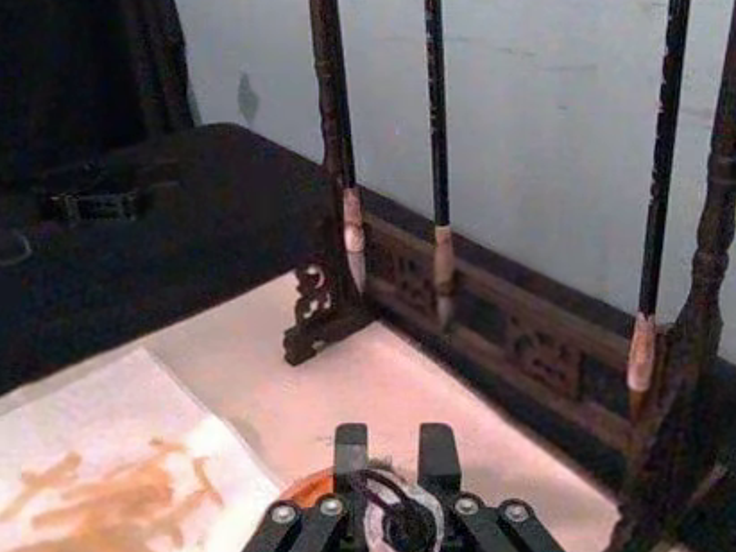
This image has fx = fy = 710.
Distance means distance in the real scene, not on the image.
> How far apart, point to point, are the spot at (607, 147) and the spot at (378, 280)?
It's about 18.1 cm.
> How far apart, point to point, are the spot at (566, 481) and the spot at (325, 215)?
It's about 22.0 cm.
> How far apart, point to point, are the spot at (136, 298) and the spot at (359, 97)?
It's about 29.3 cm.
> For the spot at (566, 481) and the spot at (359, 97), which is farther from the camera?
The more distant is the spot at (359, 97).
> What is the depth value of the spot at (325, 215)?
47.5 cm, roughly.
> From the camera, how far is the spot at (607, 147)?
The camera is 47.7 cm from the spot at (607, 147).
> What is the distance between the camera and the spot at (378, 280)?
47.2 cm from the camera.
